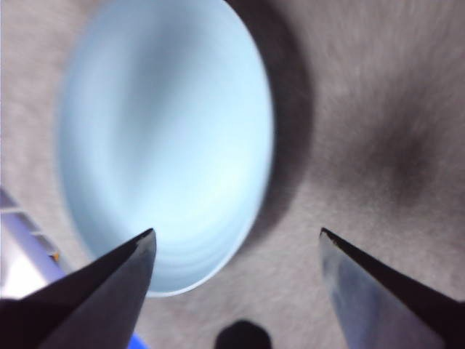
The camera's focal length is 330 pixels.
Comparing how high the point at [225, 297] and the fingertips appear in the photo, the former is lower.
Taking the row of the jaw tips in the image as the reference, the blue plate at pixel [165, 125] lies above it.
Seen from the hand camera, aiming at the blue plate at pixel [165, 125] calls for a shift up.
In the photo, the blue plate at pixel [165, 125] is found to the left of the gripper.
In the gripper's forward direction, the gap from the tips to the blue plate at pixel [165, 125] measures 0.12m.
